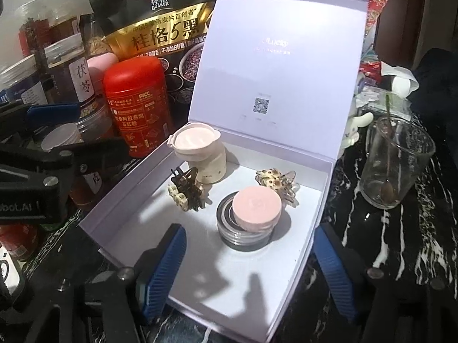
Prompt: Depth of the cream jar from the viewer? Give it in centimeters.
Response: 27.2

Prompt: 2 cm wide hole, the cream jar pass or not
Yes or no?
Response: no

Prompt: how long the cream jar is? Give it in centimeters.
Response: 8.6

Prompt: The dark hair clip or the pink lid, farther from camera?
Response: dark hair clip

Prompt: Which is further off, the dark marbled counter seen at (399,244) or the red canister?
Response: red canister

